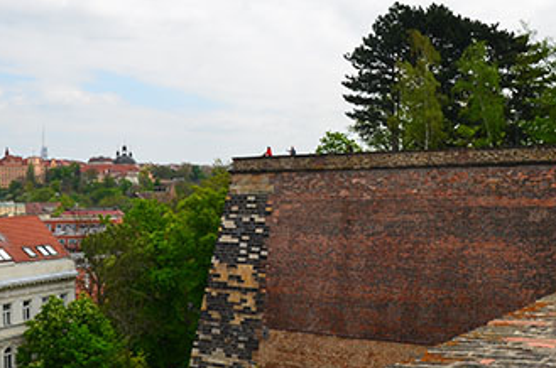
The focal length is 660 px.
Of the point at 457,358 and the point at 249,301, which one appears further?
the point at 249,301

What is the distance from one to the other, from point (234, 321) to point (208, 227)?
10.3m

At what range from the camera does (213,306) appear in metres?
19.5

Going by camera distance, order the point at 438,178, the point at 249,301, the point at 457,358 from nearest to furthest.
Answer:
the point at 457,358 < the point at 438,178 < the point at 249,301

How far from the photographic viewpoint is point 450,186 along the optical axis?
1564 cm

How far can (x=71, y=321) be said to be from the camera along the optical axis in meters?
27.3

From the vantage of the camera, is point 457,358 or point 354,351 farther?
point 354,351

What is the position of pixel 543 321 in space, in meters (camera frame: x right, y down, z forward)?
(1.52, 0.79, 3.66)

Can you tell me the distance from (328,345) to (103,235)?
19073mm

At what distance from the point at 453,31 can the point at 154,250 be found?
19.6 metres

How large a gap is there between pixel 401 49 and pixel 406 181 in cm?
2182

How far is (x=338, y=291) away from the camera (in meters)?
17.2

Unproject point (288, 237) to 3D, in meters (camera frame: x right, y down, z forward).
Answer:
(0.31, 1.47, 18.22)

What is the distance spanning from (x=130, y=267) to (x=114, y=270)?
91 cm

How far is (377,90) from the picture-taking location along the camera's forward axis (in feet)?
124

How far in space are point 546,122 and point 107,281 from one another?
72.3 feet

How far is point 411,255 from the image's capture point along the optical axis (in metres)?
16.1

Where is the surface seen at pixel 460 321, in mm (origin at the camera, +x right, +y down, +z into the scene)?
(4298, 3237, 15177)

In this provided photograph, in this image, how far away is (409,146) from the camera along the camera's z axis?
3108 centimetres

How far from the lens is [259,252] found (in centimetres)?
1869

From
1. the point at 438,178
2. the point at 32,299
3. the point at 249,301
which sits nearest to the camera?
the point at 438,178

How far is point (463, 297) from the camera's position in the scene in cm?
1524

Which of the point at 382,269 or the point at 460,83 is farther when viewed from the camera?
the point at 460,83
